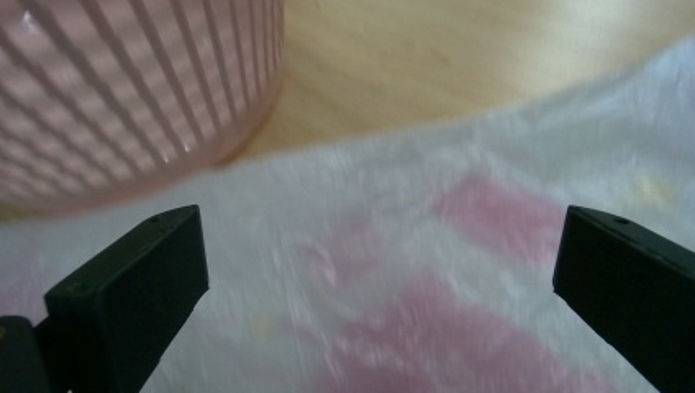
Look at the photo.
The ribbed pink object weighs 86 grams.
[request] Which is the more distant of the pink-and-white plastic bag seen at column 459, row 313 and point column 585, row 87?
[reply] Point column 585, row 87.
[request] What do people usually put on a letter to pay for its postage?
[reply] A stamp
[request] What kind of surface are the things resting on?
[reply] A light wood-look surface
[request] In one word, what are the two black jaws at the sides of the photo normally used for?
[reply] Gripping
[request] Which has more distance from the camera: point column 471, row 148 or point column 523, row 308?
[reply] Point column 471, row 148.
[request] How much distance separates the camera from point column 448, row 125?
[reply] 21.2cm.
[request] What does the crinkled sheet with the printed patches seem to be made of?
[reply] It seems to be made of thin, translucent plastic.
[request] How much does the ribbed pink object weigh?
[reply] 86 grams
